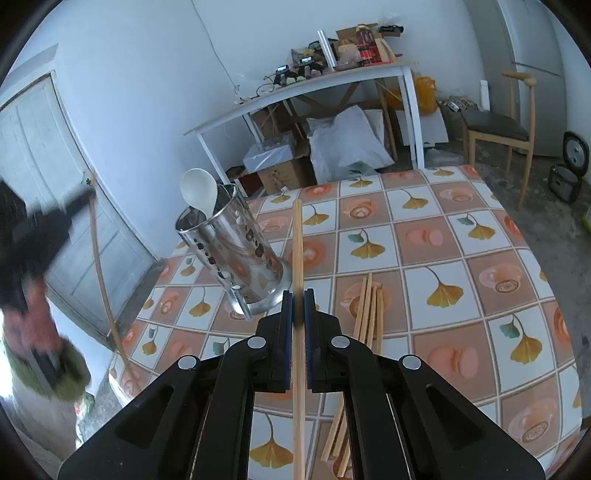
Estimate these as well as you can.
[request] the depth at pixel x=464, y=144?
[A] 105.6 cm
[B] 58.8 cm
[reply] A
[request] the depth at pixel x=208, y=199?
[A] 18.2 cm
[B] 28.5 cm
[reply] B
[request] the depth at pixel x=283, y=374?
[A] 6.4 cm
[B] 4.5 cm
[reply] A
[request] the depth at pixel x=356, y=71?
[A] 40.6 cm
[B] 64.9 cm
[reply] B
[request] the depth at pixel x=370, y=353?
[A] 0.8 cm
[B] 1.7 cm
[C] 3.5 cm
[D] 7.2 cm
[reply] D
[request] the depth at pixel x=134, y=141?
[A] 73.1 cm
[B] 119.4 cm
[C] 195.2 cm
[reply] B
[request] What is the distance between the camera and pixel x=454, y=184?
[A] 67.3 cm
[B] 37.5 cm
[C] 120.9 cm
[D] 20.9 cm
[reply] B
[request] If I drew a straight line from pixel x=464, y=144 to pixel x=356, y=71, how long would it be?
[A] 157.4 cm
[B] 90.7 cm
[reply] B
